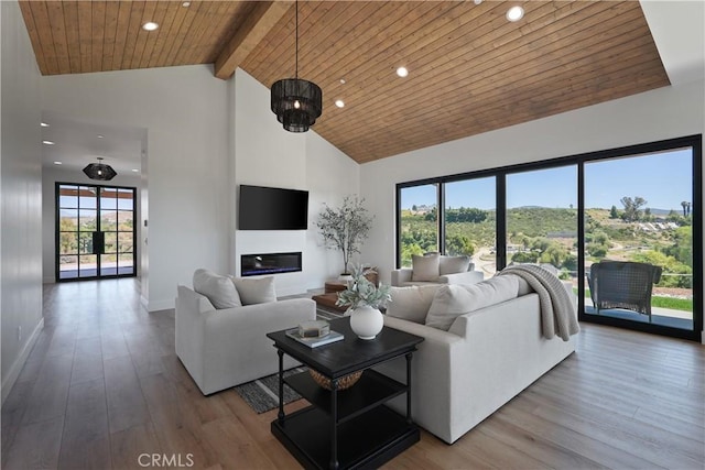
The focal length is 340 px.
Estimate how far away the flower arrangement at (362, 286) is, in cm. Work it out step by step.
Opposite edges: (337, 294), (391, 294)
Physical span ≈ 31.9 cm
Span in the image = 391 − 337 = 54 px
Depth = focal length × physical span ÷ span in the image = 340 × 31.9 ÷ 54 = 200.9 cm
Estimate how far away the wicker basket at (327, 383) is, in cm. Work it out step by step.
Opposite edges: (309, 372), (362, 374)
Physical span ≈ 31.8 cm
Span in the image = √((362 − 309)² + (374 − 372)²) = 53 px
Depth = focal length × physical span ÷ span in the image = 340 × 31.8 ÷ 53 = 204.0 cm
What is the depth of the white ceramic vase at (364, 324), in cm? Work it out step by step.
Opposite edges: (366, 305), (366, 340)
Physical span ≈ 21.0 cm
Span in the image = 340 − 305 = 35 px
Depth = focal length × physical span ÷ span in the image = 340 × 21.0 ÷ 35 = 204.0 cm
